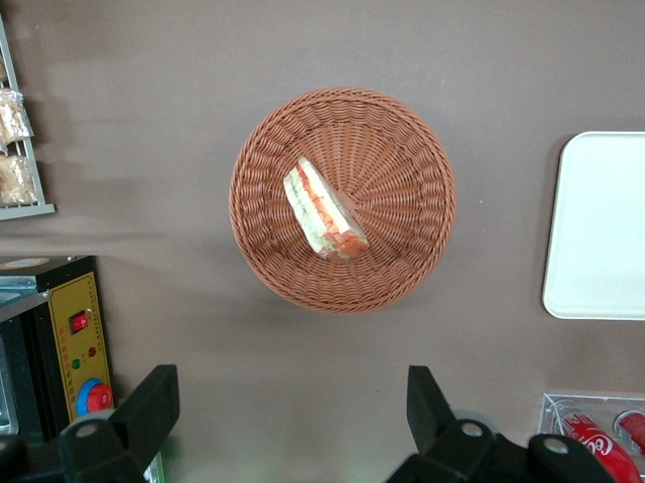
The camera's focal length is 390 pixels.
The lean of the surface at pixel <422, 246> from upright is 28°.
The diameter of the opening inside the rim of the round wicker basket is 27.4 cm.
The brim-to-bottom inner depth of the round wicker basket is 4.5 cm.
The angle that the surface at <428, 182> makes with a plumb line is 29°.
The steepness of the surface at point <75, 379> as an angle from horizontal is 89°.
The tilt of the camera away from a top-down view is 11°.
